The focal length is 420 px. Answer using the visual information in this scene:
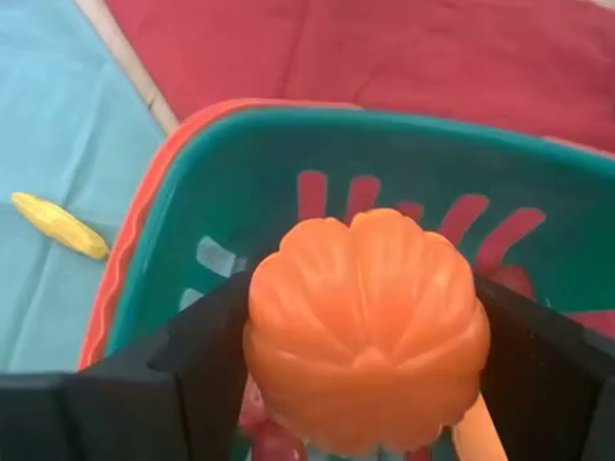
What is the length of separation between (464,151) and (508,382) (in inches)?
4.51

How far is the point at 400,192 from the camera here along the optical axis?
20.2cm

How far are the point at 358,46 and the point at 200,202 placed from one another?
178 mm

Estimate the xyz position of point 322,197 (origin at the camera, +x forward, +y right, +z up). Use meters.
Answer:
(0.213, 0.008, 0.017)

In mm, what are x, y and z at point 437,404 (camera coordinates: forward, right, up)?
(75, 23, -31)

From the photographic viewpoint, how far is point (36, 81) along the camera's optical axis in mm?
280

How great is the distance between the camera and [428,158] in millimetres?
176

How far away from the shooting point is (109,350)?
144 mm

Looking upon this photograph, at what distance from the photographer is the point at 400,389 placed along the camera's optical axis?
7.3cm

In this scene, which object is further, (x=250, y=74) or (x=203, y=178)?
(x=250, y=74)

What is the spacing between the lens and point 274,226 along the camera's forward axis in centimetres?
23.0

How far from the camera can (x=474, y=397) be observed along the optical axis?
0.083 meters

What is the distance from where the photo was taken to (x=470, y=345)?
0.250ft

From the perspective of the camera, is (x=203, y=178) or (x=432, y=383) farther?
(x=203, y=178)

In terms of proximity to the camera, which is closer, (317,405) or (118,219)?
(317,405)

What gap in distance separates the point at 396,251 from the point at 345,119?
0.093 m

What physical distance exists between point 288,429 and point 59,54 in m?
0.311

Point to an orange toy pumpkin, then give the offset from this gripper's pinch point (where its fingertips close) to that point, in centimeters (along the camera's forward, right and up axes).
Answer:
(358,329), offset (-3.5, -0.2, 0.0)
